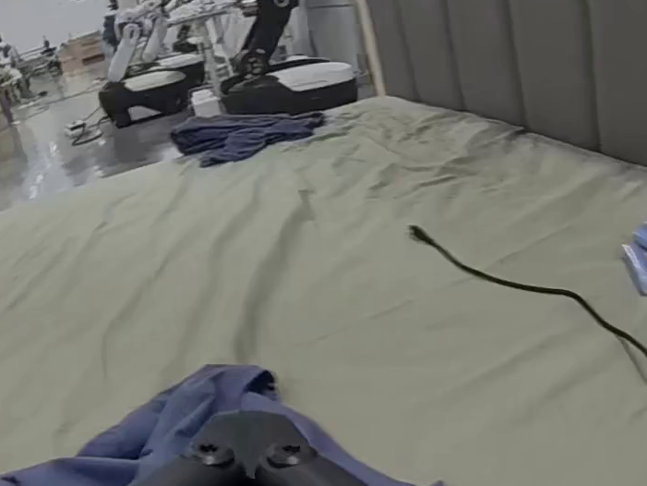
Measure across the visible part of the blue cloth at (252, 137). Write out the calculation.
Real size ≈ 28.9 cm
Opposite edges: (175, 143), (311, 133)
Size in the image = √((311 − 175)² + (143 − 133)²) = 136 px
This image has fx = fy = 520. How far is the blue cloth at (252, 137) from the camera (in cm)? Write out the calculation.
Depth = focal length × real size ÷ size in the image = 520 × 28.9 ÷ 136 = 110.5 cm
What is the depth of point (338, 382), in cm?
37.5
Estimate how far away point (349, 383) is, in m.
0.37
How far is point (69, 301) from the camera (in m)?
0.59
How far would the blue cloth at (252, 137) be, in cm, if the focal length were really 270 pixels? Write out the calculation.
Depth = focal length × real size ÷ size in the image = 270 × 28.9 ÷ 136 = 57.4 cm
